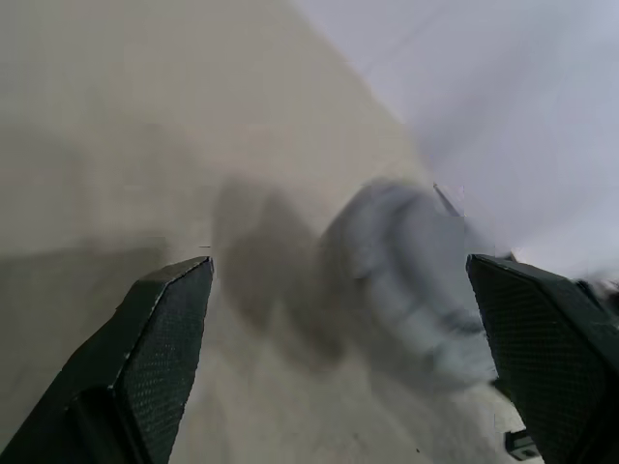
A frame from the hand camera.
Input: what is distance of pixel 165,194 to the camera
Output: 14.7 centimetres
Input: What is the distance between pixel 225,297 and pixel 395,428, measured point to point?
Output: 9.7 centimetres
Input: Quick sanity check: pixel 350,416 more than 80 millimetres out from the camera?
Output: yep
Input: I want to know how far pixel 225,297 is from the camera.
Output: 13.9 centimetres
